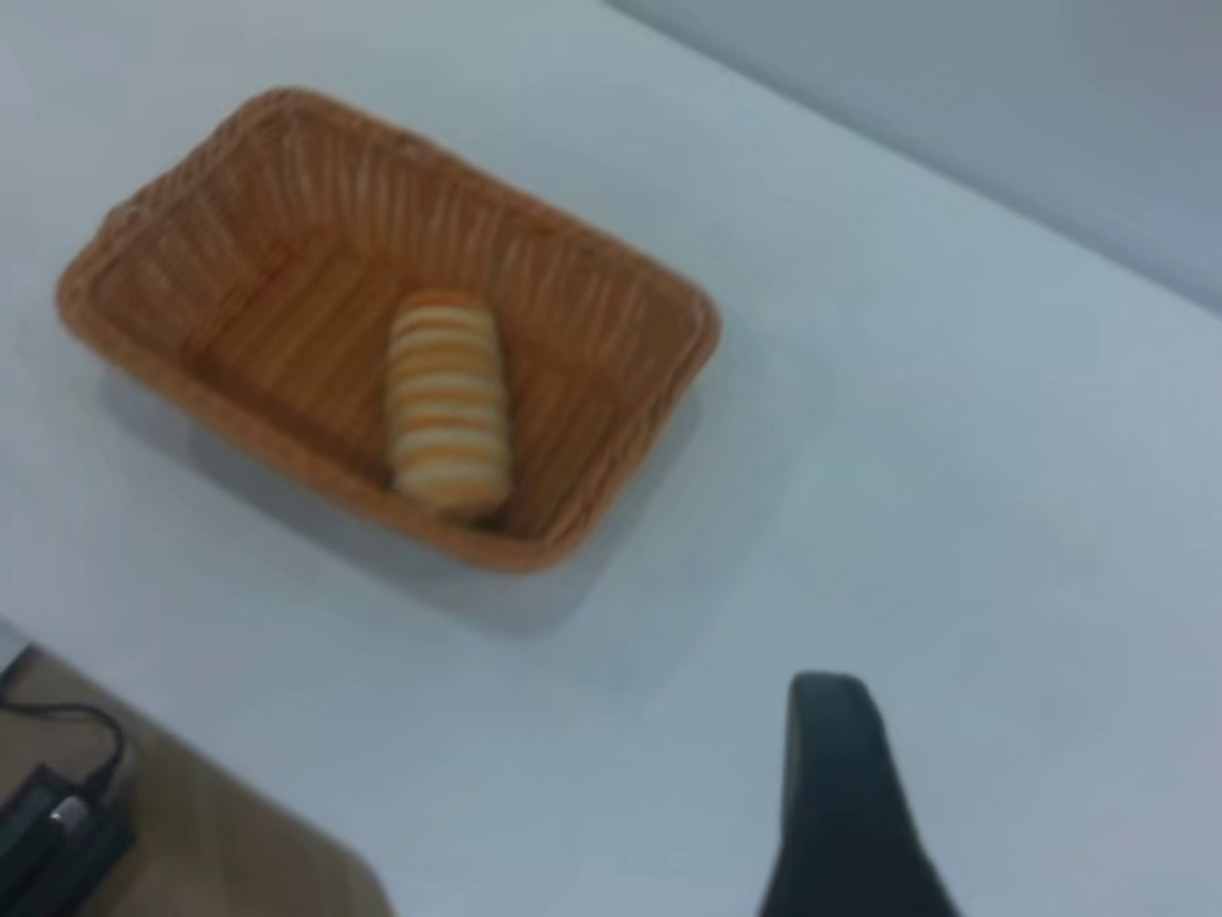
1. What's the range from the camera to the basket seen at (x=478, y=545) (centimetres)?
Roughly 54.2 centimetres from the viewpoint.
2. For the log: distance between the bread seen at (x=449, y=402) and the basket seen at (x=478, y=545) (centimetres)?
The distance is about 9.8 centimetres.
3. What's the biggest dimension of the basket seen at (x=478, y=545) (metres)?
Somewhere around 0.298 metres.
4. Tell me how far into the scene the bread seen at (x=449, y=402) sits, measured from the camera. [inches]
23.9 inches, roughly.
